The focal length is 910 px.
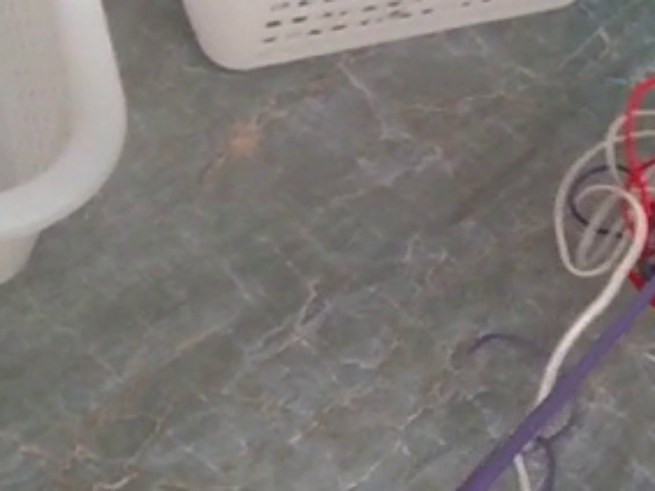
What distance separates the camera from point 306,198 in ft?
1.242

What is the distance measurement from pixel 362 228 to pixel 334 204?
15mm

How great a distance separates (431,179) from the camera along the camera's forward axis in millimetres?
392

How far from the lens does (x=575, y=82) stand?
43.1 cm

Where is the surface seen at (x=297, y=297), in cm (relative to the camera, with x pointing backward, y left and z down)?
(-35.7, 1.1, 2.0)

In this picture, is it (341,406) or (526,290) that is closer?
(341,406)

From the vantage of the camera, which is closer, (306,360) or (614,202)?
(306,360)

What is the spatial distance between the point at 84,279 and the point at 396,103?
0.156 metres

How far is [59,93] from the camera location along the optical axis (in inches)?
11.06

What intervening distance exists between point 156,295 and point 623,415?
186 millimetres

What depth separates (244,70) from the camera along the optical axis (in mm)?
406

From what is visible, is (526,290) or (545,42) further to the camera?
(545,42)

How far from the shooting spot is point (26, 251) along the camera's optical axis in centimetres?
32.3

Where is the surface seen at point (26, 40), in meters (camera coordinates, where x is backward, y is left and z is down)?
(-0.320, 0.103, -0.071)

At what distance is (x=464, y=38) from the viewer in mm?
434

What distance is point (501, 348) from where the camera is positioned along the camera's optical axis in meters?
0.358

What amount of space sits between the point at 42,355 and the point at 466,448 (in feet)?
0.510
